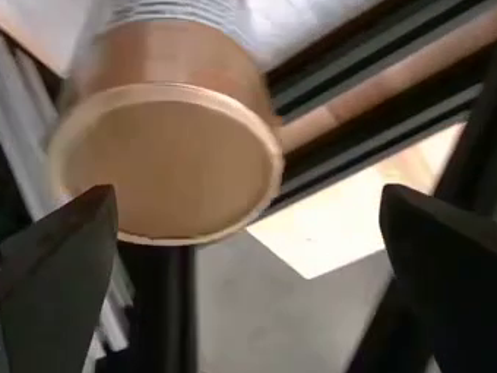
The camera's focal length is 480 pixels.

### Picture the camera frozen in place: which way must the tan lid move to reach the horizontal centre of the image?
right

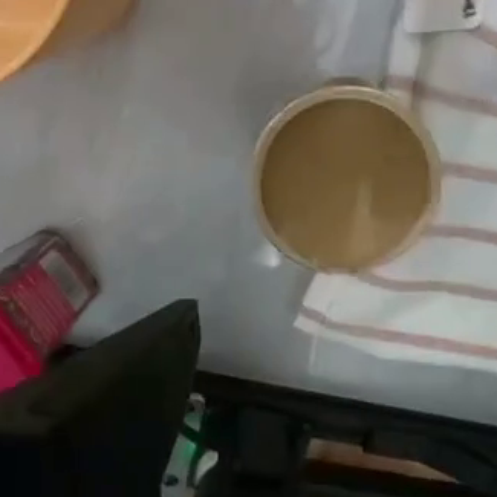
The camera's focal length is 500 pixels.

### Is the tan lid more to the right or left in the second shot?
right

